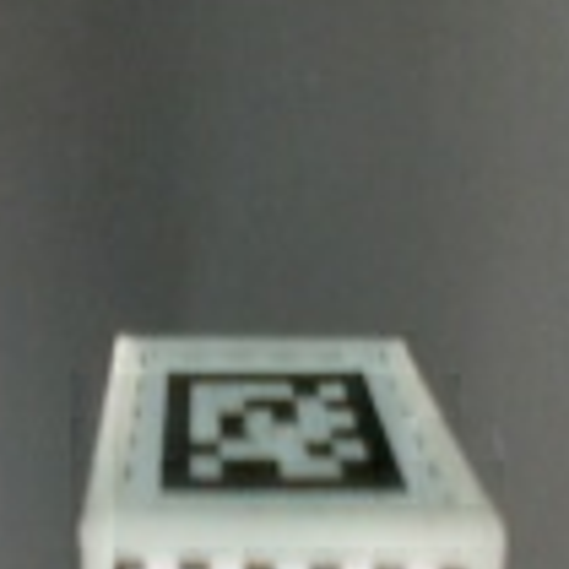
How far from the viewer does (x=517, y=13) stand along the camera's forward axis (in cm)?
12.8

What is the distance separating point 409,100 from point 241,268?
28 mm

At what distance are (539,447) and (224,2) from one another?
0.06 m

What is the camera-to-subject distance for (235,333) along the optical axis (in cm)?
12.9

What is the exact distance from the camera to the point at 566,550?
14.0 cm

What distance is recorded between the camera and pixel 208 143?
0.12 m

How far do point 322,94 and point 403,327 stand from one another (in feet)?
0.08

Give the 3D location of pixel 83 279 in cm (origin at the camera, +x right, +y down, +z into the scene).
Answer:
(-3.0, -0.1, 12.5)

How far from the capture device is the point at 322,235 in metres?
0.13

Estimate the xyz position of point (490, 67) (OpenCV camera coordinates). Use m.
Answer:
(0.030, -0.018, 0.129)

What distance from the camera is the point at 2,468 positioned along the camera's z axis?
0.418ft

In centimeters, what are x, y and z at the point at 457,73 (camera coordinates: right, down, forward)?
(2.5, -1.7, 12.8)

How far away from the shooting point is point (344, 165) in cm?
12.8

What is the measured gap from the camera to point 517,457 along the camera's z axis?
5.40 inches

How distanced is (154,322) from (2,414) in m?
0.03

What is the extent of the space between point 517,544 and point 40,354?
0.252ft

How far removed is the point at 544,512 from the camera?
5.47 inches

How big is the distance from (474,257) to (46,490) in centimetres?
6.8
